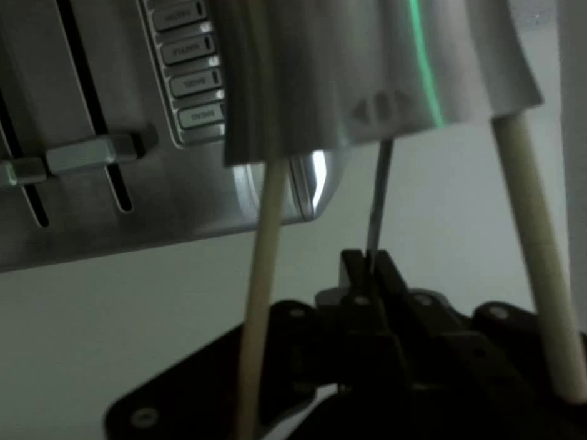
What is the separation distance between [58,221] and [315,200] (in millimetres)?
129

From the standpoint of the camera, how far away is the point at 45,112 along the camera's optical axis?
0.210 metres

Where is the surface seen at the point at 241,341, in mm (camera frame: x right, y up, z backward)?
(-12, -28, -103)

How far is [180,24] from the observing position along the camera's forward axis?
7.60 inches

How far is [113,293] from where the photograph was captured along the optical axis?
1.772 ft

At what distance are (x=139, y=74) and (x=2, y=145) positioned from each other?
80 mm

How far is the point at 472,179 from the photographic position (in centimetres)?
47.9

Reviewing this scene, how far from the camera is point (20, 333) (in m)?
0.562

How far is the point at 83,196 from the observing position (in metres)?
0.219

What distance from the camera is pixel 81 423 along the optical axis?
1.924 feet

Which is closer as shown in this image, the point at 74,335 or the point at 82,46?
the point at 82,46

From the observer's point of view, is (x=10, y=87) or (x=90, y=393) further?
(x=90, y=393)

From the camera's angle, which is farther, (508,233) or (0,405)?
(0,405)

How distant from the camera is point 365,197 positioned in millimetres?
489

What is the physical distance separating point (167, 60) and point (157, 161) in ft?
0.147

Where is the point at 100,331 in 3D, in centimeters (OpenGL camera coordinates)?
(-23.7, -13.7, -55.4)

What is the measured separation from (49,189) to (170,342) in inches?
14.53
